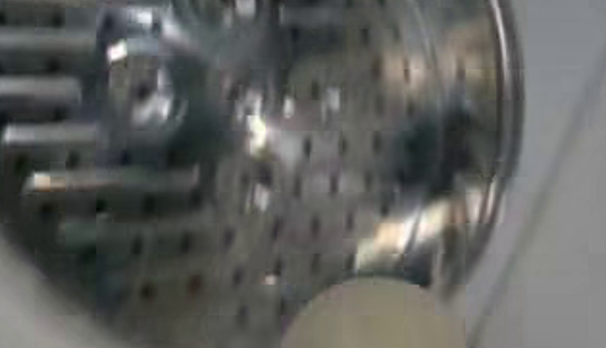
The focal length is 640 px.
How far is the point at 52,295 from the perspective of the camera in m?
0.264

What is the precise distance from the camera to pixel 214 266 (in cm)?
34.5

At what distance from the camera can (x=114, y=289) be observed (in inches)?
12.68

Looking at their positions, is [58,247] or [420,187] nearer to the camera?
[58,247]

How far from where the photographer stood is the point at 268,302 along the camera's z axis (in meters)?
0.352

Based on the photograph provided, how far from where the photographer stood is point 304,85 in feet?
1.249

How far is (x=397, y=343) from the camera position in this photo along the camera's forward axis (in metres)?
0.222

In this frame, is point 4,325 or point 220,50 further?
point 220,50

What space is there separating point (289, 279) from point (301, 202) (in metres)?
0.045

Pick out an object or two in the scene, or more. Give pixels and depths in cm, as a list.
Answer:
- perforated tray [210,116]: 35.4 cm

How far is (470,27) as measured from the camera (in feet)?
1.223

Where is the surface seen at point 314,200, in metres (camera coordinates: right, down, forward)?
(0.007, 0.016, 0.371)

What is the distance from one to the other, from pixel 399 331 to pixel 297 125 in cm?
17.7

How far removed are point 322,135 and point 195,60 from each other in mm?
82

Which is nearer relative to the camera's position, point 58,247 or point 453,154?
point 58,247

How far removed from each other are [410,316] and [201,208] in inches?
6.08

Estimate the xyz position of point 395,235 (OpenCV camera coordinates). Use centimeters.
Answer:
(5.5, 3.6, 36.9)

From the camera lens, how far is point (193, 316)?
33.7cm
